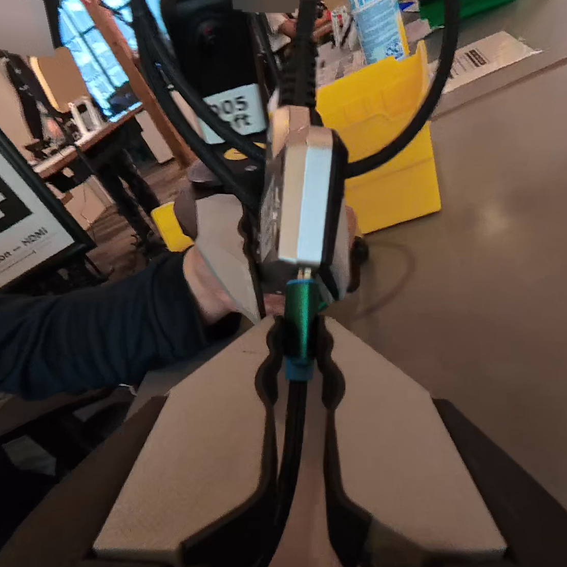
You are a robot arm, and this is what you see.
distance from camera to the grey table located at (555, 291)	0.256 m.
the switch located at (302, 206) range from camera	0.127 m.
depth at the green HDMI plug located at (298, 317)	0.133 m.
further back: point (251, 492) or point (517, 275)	Point (517, 275).
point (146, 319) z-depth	0.374 m.
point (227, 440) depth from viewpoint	0.079 m.
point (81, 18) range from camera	5.483 m.
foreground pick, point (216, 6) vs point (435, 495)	Point (435, 495).
